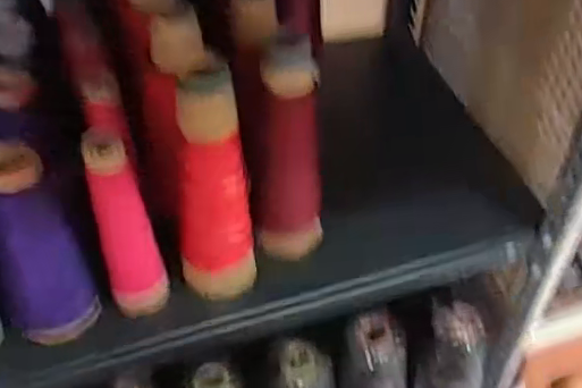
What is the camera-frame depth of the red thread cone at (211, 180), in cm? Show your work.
Edge pixels: (201, 71), (222, 299)
Physical size parallel to the image plane ≈ 19.1 cm
Apparent size = √((222 - 201)² + (299 - 71)²) = 229 px
Focal length ≈ 660 px
Depth = focal length × physical size / apparent size = 660 × 19.1 / 229 = 55.0 cm
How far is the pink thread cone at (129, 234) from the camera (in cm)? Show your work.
Edge pixels: (102, 130), (147, 314)
Physical size parallel to the image plane ≈ 15.7 cm
Apparent size = √((147 - 102)² + (314 - 130)²) = 189 px
Depth = focal length × physical size / apparent size = 660 × 15.7 / 189 = 54.8 cm
